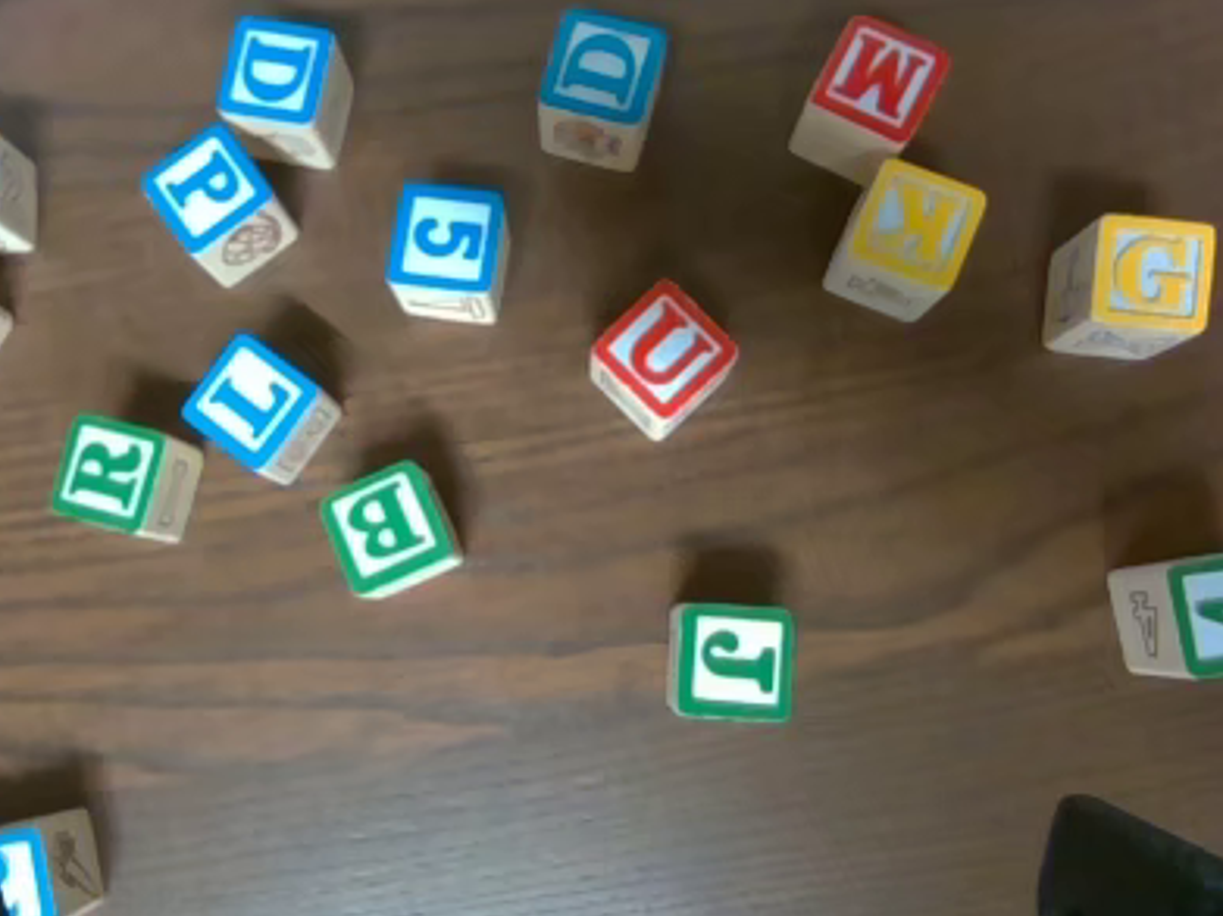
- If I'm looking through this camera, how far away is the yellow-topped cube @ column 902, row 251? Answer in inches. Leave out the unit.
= 10.9
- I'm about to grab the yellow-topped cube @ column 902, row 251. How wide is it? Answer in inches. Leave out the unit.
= 1.3
